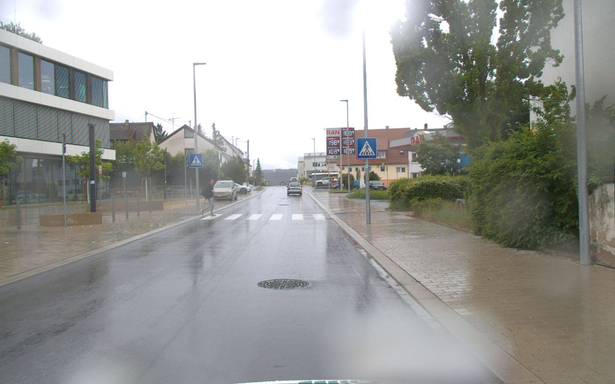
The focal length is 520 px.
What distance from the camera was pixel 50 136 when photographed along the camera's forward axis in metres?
48.0

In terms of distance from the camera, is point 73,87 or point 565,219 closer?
point 565,219

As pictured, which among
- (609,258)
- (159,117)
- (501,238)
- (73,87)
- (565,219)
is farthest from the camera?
(73,87)

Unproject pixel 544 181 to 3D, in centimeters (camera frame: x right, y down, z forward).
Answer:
(456, -14, 1016)

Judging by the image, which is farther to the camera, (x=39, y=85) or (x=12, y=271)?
(x=39, y=85)

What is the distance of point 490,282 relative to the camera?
762 cm

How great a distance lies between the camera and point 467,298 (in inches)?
267

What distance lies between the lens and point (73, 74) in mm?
51769

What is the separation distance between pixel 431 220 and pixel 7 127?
38.9 meters

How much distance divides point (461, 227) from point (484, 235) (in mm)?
2163

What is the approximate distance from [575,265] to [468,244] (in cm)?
338

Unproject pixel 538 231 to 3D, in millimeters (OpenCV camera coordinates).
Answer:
(4656, 831, 10654)

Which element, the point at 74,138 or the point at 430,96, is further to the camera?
the point at 74,138

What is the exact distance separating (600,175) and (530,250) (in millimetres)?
2450

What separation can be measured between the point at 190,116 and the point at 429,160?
23.5m

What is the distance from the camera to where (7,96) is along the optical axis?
42.9 metres

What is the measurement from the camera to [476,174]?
13816 mm

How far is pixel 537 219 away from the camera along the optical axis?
34.9 ft

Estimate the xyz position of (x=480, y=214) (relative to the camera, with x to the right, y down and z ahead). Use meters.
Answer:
(4.52, 0.65, 13.93)

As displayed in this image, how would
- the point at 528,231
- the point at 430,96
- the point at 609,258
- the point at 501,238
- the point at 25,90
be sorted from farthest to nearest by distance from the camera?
the point at 25,90, the point at 430,96, the point at 501,238, the point at 528,231, the point at 609,258

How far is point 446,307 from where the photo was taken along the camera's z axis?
651 cm

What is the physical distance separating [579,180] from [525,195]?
1.74 metres

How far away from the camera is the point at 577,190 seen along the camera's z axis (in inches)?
377
